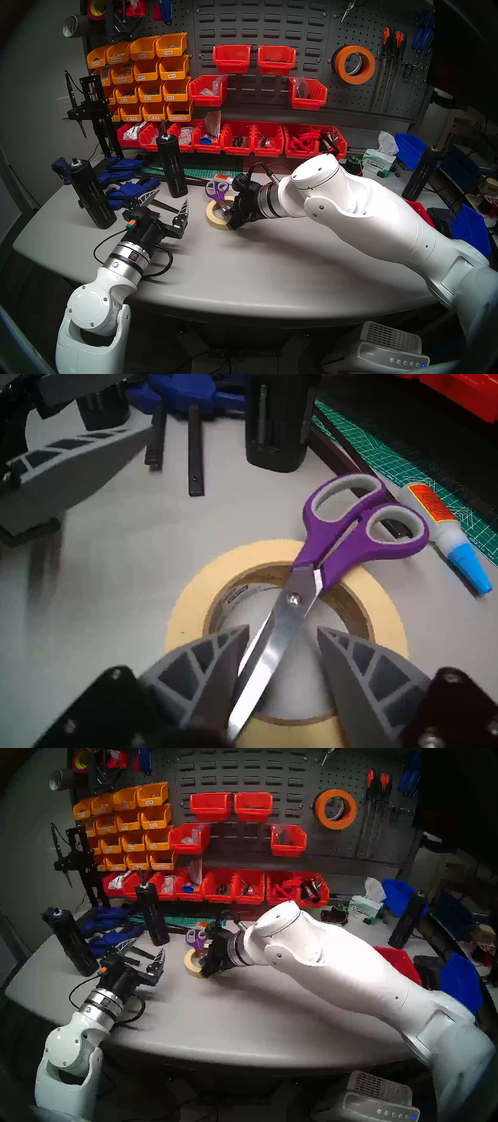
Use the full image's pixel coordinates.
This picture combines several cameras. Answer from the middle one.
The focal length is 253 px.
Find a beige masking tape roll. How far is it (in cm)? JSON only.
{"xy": [194, 612], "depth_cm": 11.9}
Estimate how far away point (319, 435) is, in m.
0.262
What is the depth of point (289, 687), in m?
0.124
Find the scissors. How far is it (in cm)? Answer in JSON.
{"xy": [319, 557], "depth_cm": 13.5}
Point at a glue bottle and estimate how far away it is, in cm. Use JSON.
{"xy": [449, 535], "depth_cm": 17.9}
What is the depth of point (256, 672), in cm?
10.0
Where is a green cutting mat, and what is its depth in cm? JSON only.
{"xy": [421, 461], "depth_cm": 28.4}
